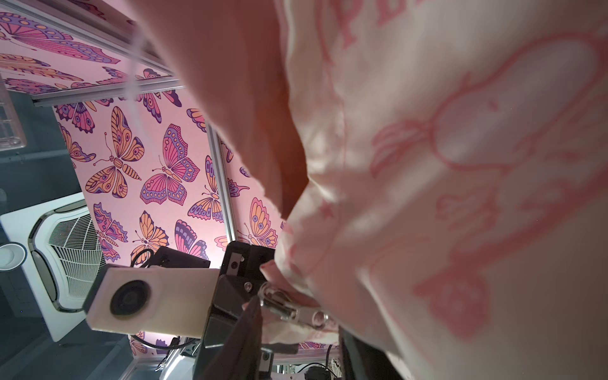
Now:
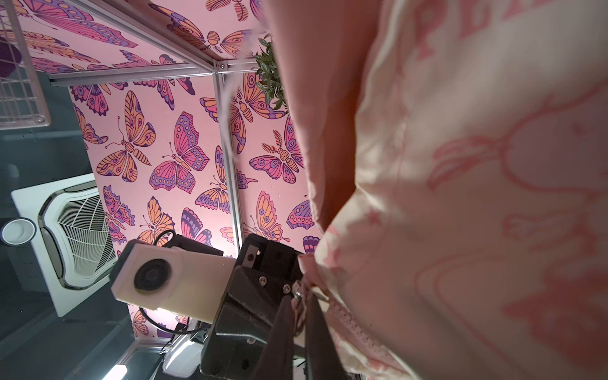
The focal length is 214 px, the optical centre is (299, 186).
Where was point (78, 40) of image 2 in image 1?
[59, 59]
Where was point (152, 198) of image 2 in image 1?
[144, 212]
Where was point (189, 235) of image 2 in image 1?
[183, 247]
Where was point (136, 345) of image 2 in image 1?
[135, 364]
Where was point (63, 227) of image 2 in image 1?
[55, 249]
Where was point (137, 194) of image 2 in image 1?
[128, 210]
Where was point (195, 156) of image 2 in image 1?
[185, 167]
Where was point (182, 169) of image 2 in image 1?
[173, 181]
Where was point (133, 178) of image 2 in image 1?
[124, 194]
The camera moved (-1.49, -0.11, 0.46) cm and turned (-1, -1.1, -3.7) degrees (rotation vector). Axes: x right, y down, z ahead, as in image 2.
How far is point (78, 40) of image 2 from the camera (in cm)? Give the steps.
Same point in image 1: (59, 59)
Lens distortion: small, but non-square pixels can throw off triangulation
Estimated depth ≈ 48.7 cm
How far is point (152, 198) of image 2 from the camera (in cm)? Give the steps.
Same point in image 1: (144, 212)
Lens distortion: small
Corrected for the turn = (144, 212) rotated by (1, 1.1, 3.7) degrees = (149, 198)
Disparity in x = 149 - 152 = -3 px, too small to triangulate
Estimated depth ≈ 80.0 cm
